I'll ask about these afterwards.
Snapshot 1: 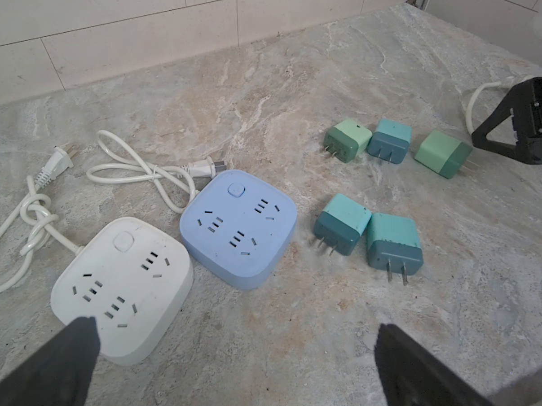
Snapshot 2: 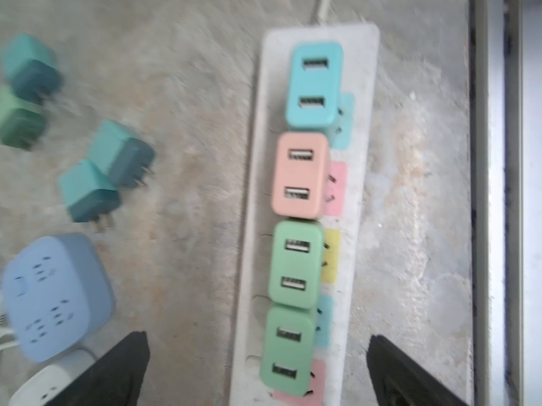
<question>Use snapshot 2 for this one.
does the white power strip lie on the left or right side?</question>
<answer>Right.</answer>
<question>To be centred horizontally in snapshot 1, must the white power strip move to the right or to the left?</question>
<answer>Right.</answer>
